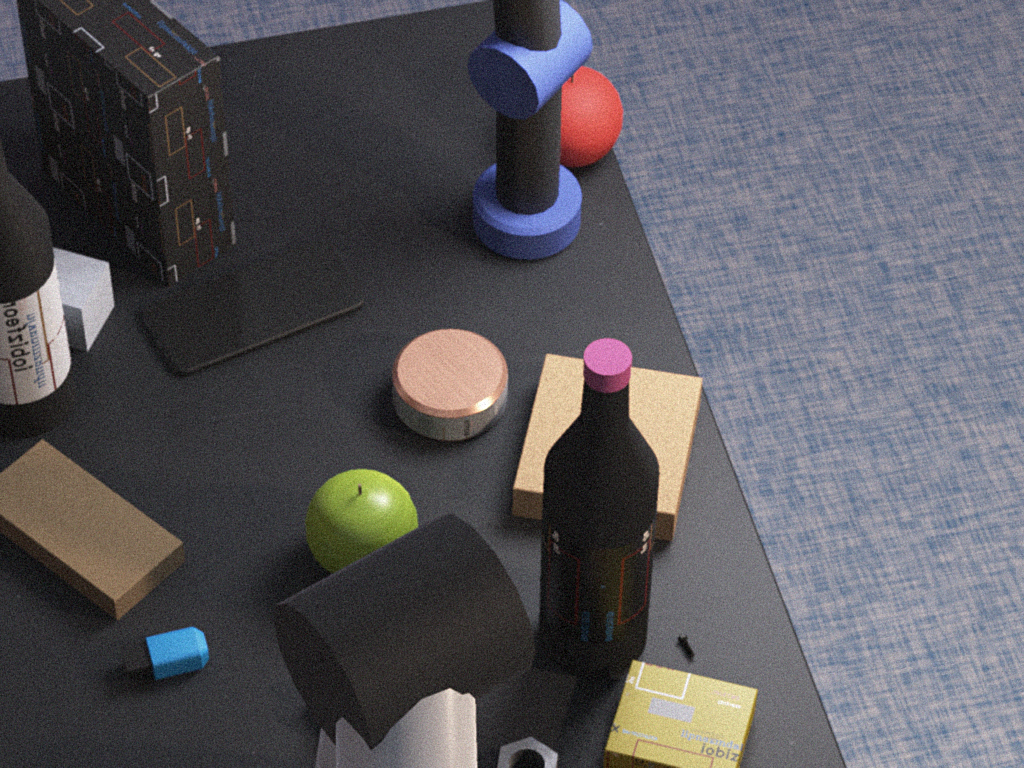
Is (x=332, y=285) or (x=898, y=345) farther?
(x=898, y=345)

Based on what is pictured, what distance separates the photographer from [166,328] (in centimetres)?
230.6

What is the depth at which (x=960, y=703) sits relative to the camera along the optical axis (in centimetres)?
307.2

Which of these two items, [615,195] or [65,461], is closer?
[65,461]

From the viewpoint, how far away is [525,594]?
2.163 meters

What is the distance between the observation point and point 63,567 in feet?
7.062

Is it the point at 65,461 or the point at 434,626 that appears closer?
the point at 434,626

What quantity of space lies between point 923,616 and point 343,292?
102.5cm

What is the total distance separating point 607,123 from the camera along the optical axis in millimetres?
2384

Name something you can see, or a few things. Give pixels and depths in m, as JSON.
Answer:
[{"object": "plug", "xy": [166, 654], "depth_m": 2.104}, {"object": "box", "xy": [133, 125], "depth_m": 2.232}]

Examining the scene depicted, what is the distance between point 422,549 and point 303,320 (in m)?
0.758

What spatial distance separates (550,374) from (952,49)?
1.556m

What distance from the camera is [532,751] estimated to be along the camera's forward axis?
81.05 inches

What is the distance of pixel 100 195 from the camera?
2.354 meters

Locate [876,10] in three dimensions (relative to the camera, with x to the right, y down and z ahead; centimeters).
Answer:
(44.2, -45.3, 371.1)

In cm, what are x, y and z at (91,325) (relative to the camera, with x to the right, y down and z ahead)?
(-31.5, -4.4, 229.4)

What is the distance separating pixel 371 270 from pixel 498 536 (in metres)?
0.273

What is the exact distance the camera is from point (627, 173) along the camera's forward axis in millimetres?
3533
